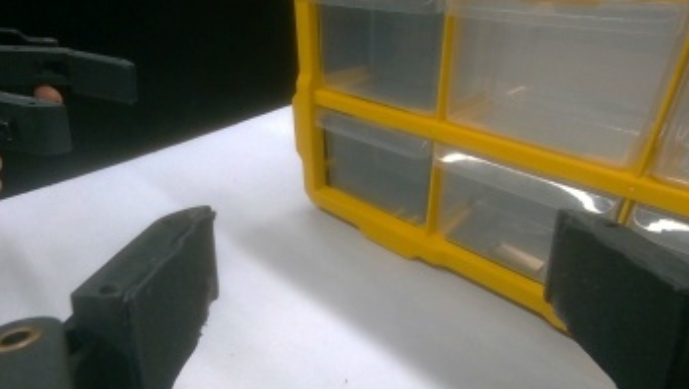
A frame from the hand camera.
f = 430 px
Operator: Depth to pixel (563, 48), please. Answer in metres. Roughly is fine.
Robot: about 0.23 metres
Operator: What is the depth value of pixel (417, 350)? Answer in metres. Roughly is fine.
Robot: about 0.28 metres
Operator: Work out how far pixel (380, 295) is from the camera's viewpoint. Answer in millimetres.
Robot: about 322 millimetres
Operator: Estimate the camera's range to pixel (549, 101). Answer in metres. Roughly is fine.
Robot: about 0.24 metres
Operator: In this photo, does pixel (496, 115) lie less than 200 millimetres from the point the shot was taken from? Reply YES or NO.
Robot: NO
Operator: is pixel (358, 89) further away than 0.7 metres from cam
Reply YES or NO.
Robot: NO
